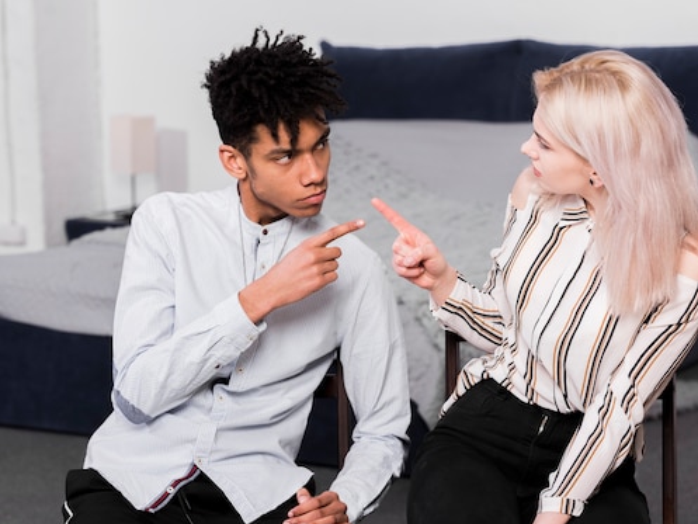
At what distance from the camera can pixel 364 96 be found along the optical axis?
212 inches

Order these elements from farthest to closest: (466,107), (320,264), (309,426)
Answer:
(466,107) → (309,426) → (320,264)

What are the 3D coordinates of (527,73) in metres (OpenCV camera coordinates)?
(0.65, -0.69, 5.11)

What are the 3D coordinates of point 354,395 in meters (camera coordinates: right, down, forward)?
(0.01, 0.20, 2.11)

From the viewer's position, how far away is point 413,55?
535 centimetres

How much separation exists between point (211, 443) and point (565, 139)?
2.21 ft

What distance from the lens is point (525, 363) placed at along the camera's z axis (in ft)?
6.91

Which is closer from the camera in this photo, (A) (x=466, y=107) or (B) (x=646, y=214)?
(B) (x=646, y=214)

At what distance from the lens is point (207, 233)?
6.94 ft

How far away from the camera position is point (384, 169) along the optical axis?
480cm

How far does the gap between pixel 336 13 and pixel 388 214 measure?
3.68m

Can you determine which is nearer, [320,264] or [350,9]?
[320,264]

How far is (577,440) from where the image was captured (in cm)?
198

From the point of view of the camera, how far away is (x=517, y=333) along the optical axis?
2125 mm

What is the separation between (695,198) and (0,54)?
4.29 metres

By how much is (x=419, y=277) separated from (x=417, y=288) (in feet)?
4.76

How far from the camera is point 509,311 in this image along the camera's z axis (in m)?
2.17

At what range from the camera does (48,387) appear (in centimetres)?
393

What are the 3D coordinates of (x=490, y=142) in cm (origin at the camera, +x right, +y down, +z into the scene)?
(49, -41, 483)

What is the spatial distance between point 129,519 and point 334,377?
386 millimetres

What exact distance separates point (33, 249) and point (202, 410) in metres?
3.96

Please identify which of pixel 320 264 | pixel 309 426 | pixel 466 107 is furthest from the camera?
pixel 466 107

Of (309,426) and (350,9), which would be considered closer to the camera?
(309,426)
